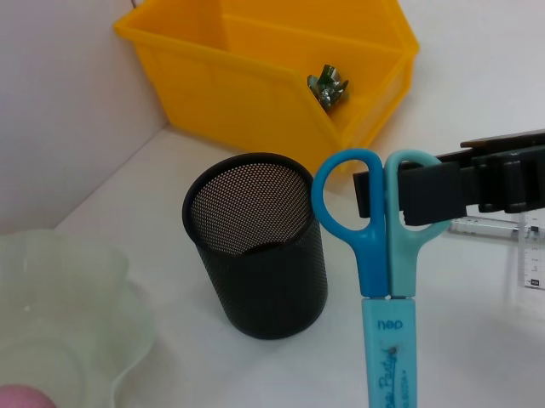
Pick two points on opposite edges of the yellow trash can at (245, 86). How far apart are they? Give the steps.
Actual size: about 22.9 cm
Edge pixels: (154, 86), (409, 86)
Size in pixels = 409 - 154 = 255 px
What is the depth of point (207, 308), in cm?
38.2
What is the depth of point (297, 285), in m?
0.323
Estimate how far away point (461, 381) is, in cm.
32.0
